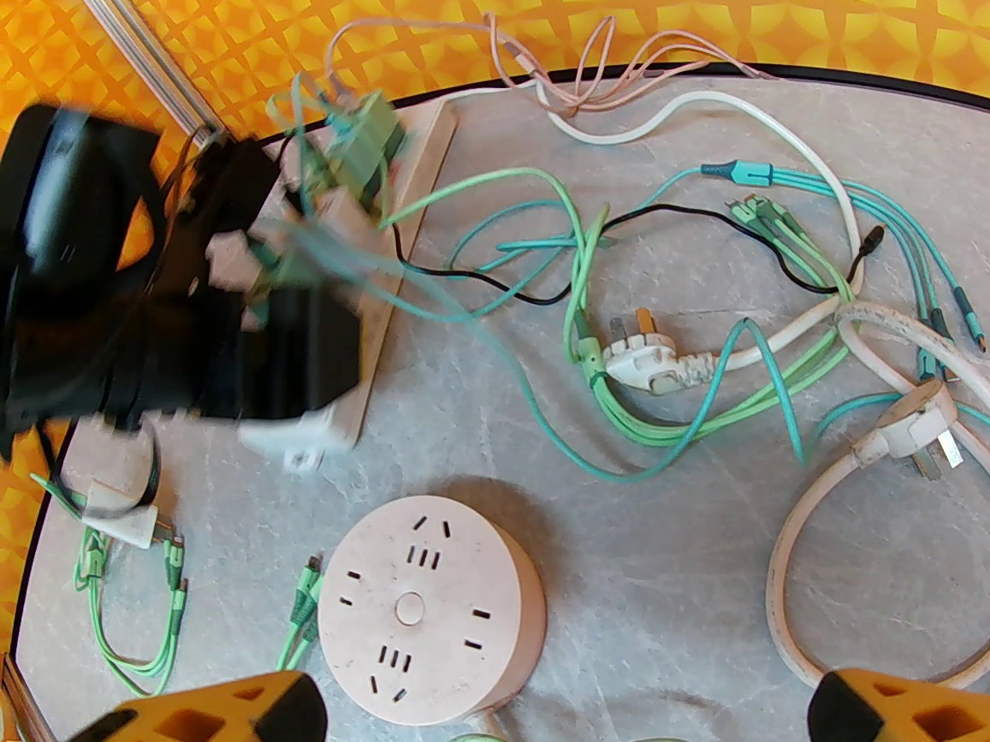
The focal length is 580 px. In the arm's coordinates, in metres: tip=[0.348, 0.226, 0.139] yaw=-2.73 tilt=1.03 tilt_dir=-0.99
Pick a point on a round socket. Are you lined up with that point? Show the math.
Round socket: at (428, 608)
Where the gripper would land if lowered straight down: (646, 699)
Offset right in the image ~ -0.082 m
Offset up in the image ~ 0.037 m
Image right, in the arm's axes = (cos(yaw), sin(yaw)) = (cos(-2.73), sin(-2.73)) = (-0.916, -0.400)
Image up, in the arm's axes = (-sin(yaw), cos(yaw)) = (0.400, -0.916)
Move = offset right * image right + offset up * image up = -0.082 * (-0.916, -0.400) + 0.037 * (0.400, -0.916) = (0.090, -0.001) m
Target = tip + move = (0.348, 0.226) + (0.090, -0.001) = (0.438, 0.225) m
Distance to move = sqrt(0.090**2 + (-0.001)**2) = 0.090 m
Lined up (within 0.02 m)? 0.090 >= 0.02, so no
